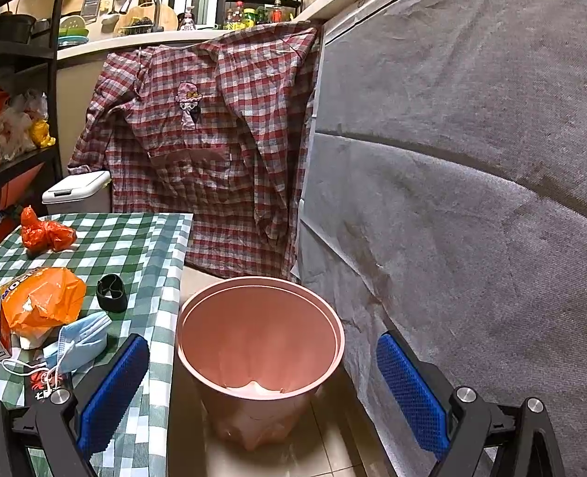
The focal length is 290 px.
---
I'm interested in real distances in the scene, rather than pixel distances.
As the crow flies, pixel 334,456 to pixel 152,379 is 0.420 meters.
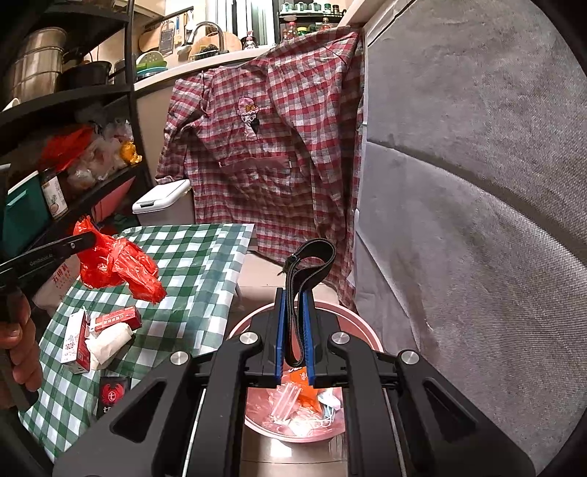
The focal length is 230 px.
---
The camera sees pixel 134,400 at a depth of 0.039 meters.
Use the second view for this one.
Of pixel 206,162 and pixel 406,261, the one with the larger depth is pixel 206,162.
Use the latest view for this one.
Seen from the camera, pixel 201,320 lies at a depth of 0.315 meters.
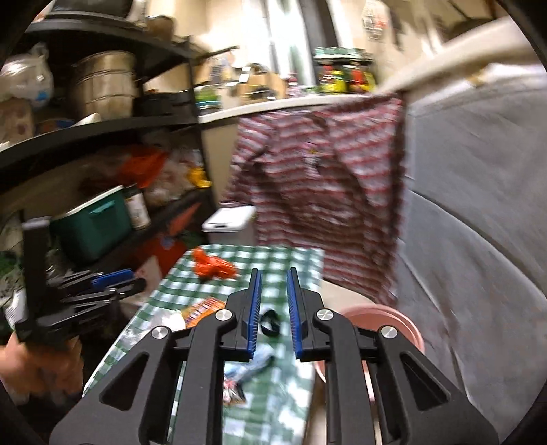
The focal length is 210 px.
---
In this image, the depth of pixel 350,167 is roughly 0.613 meters.
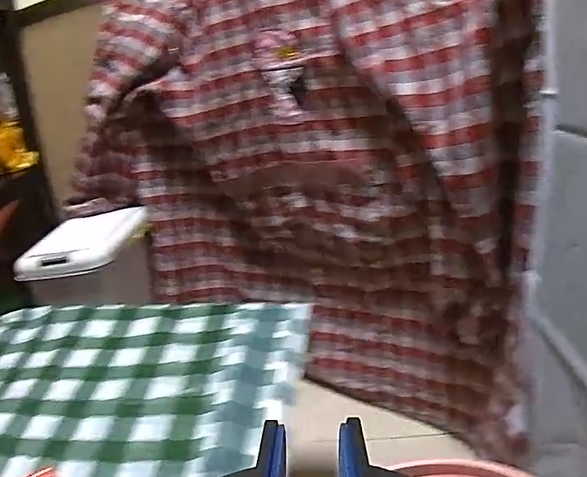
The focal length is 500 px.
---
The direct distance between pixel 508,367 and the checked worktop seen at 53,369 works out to 0.541 meters.
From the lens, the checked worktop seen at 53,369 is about 0.494 meters away.
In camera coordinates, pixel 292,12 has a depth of 0.675 meters.
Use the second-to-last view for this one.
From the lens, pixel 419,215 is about 0.421 meters away.
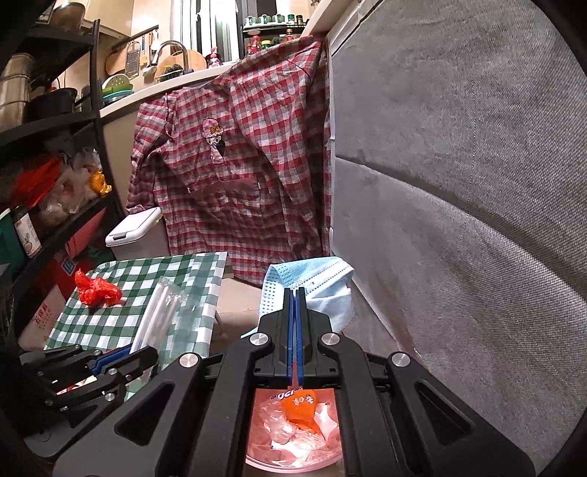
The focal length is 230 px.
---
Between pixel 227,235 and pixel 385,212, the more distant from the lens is pixel 227,235.
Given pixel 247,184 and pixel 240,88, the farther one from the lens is pixel 247,184.
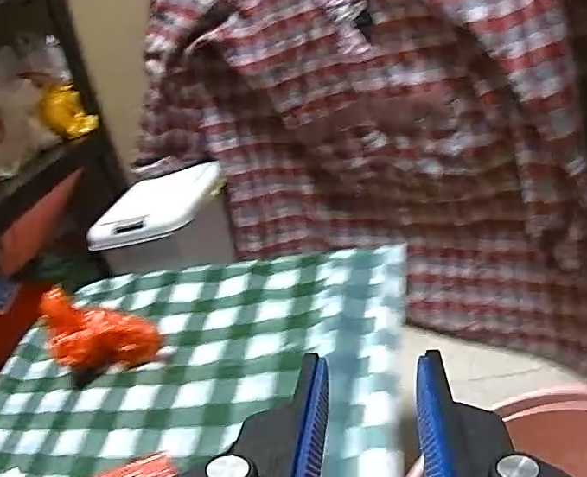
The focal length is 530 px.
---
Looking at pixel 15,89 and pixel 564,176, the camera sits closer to pixel 564,176.
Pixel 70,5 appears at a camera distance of 0.890 meters.
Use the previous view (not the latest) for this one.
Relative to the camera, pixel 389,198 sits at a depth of 0.228 meters.
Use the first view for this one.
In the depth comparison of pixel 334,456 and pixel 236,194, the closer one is pixel 334,456.
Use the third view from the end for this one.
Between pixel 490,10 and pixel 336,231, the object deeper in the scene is pixel 336,231.
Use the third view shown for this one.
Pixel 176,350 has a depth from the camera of 0.060 meters.
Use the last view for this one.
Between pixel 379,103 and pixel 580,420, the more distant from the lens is pixel 379,103.
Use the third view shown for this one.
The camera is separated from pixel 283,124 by 0.825 meters.
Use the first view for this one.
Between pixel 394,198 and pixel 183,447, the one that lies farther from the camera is pixel 183,447.
